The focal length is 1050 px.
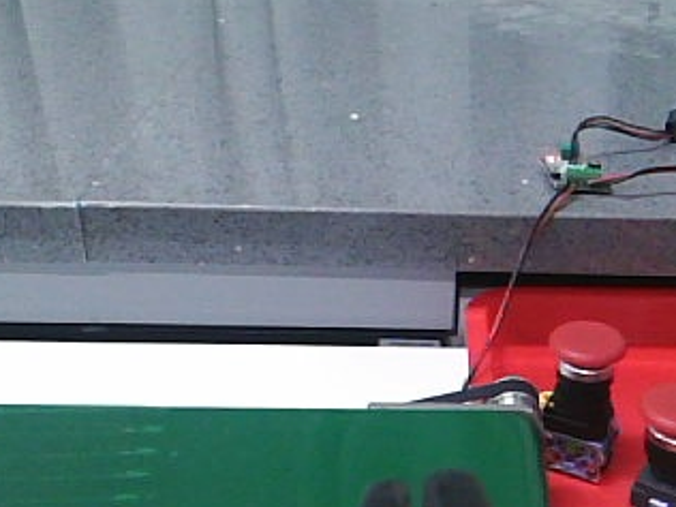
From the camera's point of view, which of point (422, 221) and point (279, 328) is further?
point (279, 328)

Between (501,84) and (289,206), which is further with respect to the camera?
(501,84)

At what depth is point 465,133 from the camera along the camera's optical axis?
721 mm

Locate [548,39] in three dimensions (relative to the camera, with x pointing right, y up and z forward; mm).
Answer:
(191, 194, 948)

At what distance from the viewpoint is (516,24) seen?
3.264 feet

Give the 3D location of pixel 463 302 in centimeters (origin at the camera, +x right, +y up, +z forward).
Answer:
(7.7, -3.0, 64.5)

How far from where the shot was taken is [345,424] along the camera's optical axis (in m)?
0.463

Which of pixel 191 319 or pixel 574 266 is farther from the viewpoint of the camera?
pixel 191 319

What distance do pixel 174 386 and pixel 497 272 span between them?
0.664 ft

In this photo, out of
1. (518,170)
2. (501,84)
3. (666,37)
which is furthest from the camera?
(666,37)

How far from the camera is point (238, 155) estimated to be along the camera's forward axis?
68.9 centimetres

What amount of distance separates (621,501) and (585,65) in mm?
461

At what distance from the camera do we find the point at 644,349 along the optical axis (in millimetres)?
638

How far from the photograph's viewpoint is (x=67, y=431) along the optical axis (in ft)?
1.527

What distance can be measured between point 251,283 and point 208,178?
0.227ft

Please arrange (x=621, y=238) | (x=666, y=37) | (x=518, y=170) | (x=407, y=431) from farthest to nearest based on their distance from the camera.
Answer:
(x=666, y=37) > (x=518, y=170) > (x=621, y=238) > (x=407, y=431)

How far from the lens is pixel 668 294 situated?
2.052 ft

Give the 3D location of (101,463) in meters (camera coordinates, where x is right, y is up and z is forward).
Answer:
(-0.098, -0.087, 0.445)

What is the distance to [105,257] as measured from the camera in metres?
0.632

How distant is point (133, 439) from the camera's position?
0.458m

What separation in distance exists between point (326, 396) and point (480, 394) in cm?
14.3

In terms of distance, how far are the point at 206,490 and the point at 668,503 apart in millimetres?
204

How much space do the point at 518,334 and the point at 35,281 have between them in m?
0.297
